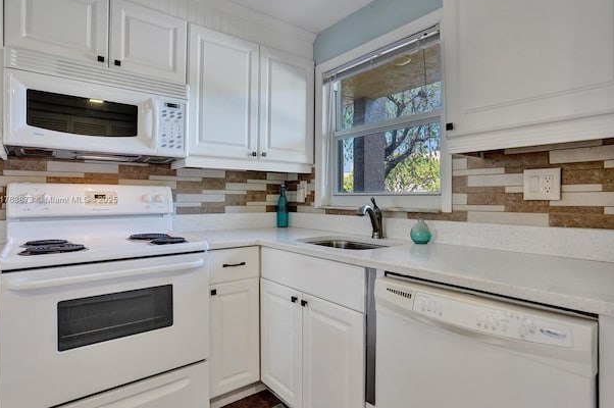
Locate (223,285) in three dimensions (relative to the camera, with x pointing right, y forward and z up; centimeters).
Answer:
(-43, 177, -42)

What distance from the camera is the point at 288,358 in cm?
170

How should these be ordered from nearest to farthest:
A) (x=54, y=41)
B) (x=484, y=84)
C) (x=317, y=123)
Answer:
(x=484, y=84), (x=54, y=41), (x=317, y=123)

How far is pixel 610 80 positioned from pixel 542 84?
177mm

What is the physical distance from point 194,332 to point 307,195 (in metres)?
1.25

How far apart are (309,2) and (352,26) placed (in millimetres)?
307

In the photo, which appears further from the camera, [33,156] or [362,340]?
[33,156]

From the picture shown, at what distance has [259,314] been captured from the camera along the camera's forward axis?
6.23ft

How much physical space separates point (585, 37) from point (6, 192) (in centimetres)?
242

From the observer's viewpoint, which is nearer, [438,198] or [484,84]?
[484,84]

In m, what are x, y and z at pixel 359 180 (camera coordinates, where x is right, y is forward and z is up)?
(0.35, 2.26, 0.16)

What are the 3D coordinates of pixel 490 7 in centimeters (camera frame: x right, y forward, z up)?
(66, 122, 71)

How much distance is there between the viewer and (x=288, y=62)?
7.51ft

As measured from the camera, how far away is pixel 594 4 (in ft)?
3.24

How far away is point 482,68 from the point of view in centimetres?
125

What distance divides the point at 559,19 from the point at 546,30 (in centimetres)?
4

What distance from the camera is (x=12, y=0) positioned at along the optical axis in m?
1.46

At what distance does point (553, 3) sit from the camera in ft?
3.51

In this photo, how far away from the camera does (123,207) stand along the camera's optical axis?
6.22 feet

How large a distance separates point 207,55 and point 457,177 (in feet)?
4.98

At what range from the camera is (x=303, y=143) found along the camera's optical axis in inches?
93.5

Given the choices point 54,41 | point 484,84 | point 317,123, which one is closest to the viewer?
point 484,84
